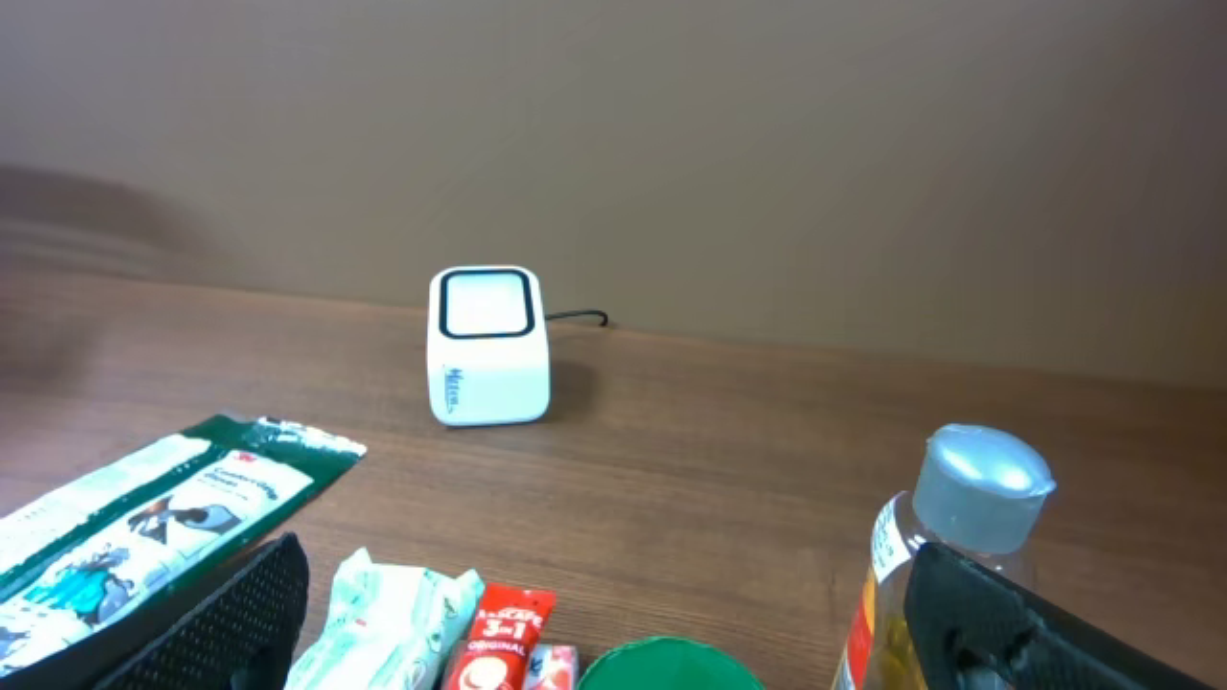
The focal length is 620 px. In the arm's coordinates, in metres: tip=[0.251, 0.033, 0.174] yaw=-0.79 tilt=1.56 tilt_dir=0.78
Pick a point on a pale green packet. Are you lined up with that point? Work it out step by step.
Pale green packet: at (403, 610)
Going straight down, the gripper lands: below the image
Offset right in the image ≈ -0.083 m
Offset up in the image ≈ 0.123 m
Image right, in the arm's axes = (cos(yaw), sin(yaw)) = (cos(-0.79), sin(-0.79)) = (0.704, -0.710)
Image up, in the arm's axes = (-sin(yaw), cos(yaw)) = (0.710, 0.704)
Move = offset right * image right + offset up * image up = -0.083 * (0.704, -0.710) + 0.123 * (0.710, 0.704) = (0.029, 0.146) m
Goal = tip + move = (0.251, 0.033) + (0.029, 0.146) = (0.280, 0.179) m
Length of the move = sqrt(0.029^2 + 0.146^2) = 0.149 m
Lined up (within 0.02 m)? 0.149 >= 0.02, so no
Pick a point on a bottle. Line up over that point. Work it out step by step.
Bottle: at (986, 485)
Going straight down, the gripper lands: below the image
Offset right in the image ≈ 0.095 m
Offset up in the image ≈ 0.053 m
Image right, in the arm's axes = (cos(yaw), sin(yaw)) = (cos(-0.79), sin(-0.79)) = (0.704, -0.710)
Image up, in the arm's axes = (-sin(yaw), cos(yaw)) = (0.710, 0.704)
Move = offset right * image right + offset up * image up = 0.095 * (0.704, -0.710) + 0.053 * (0.710, 0.704) = (0.105, -0.030) m
Goal = tip + move = (0.251, 0.033) + (0.105, -0.030) = (0.356, 0.003) m
Length of the move = sqrt(0.105^2 + (-0.030)^2) = 0.109 m
Lined up before the move (within 0.02 m)? 0.109 >= 0.02, so no
